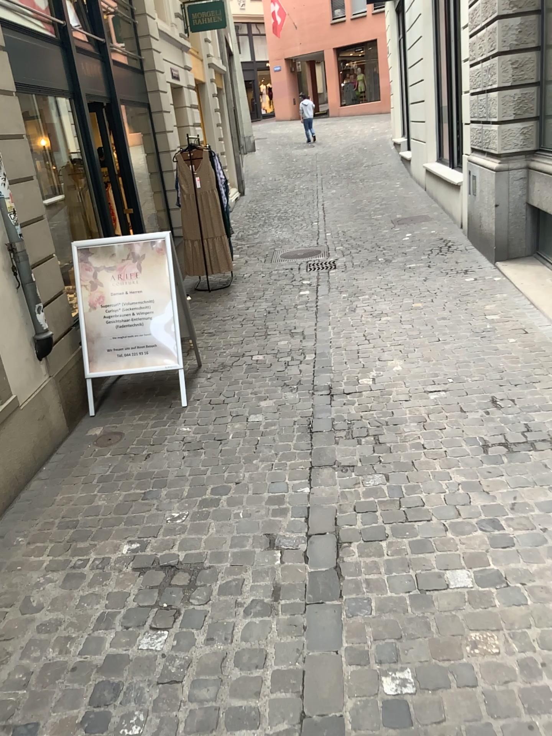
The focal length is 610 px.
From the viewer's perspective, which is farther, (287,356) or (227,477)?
(287,356)

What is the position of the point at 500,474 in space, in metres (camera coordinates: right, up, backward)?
(1.03, -0.52, -2.81)

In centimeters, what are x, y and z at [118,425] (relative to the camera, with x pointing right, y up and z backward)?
(-99, -41, -386)

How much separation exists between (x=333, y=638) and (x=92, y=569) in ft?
3.49

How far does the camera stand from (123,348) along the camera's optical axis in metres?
4.08

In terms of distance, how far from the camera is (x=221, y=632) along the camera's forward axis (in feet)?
6.89

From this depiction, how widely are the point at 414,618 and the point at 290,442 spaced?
1.44 metres

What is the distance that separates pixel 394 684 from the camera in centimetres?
181

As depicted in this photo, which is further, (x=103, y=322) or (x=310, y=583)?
(x=103, y=322)

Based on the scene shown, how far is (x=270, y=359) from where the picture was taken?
4.67 m

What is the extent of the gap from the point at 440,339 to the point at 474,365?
578 millimetres

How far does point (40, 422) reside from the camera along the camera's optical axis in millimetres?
3441

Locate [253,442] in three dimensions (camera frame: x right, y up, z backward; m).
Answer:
(-0.12, -0.46, -3.43)

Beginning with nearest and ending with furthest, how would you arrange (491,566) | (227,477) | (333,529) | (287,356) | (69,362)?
(491,566), (333,529), (227,477), (69,362), (287,356)

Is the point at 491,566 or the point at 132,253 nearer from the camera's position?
the point at 491,566

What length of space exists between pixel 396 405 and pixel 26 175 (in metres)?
2.52

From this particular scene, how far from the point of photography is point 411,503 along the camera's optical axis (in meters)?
2.68

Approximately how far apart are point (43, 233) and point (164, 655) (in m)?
2.60

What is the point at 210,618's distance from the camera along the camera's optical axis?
217 cm

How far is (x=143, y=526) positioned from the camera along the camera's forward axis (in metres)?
2.77

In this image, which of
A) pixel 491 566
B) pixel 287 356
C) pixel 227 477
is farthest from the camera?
pixel 287 356

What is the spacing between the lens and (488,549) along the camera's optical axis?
7.62 feet

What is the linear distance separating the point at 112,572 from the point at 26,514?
720mm
